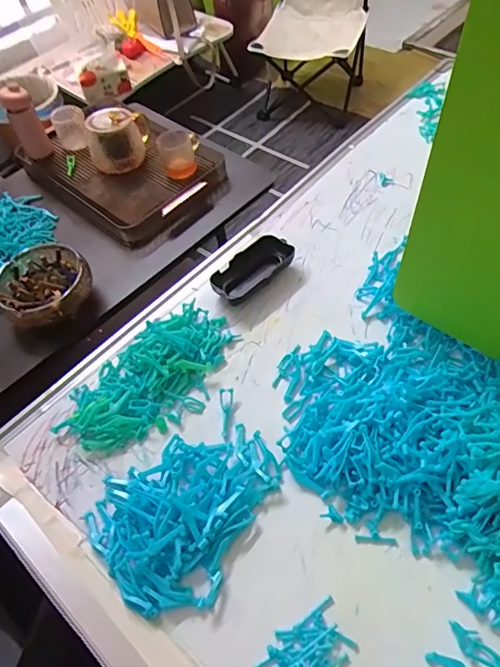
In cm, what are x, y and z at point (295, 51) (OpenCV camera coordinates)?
(15.0, -92.8, 156.1)

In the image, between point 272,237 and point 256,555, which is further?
point 272,237

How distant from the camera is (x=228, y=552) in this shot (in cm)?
40.2

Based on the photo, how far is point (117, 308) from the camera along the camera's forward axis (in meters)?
0.760

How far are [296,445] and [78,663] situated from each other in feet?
1.088

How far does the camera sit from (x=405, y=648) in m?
0.355

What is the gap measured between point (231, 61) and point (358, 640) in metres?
1.849

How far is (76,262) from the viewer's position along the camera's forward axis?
2.404 feet

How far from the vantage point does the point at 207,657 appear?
36.3cm

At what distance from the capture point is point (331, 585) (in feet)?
1.257

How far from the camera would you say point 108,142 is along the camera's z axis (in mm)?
830

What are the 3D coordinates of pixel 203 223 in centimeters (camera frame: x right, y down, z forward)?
(-8.1, -19.2, 82.7)

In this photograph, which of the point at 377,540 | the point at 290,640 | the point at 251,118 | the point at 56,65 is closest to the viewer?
the point at 290,640

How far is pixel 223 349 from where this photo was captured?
1.722 feet

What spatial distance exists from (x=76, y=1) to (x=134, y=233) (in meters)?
1.205

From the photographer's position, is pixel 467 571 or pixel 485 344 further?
pixel 485 344

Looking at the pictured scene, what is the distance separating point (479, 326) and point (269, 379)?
270 mm

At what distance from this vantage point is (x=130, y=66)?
151.8 cm

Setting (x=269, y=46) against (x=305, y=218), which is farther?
(x=269, y=46)

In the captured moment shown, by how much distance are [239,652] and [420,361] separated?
31.1 centimetres

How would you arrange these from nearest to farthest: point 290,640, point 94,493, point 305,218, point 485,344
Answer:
point 290,640 → point 94,493 → point 485,344 → point 305,218

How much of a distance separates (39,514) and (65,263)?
0.416m

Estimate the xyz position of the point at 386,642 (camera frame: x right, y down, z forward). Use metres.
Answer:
(0.103, 0.234, 0.358)
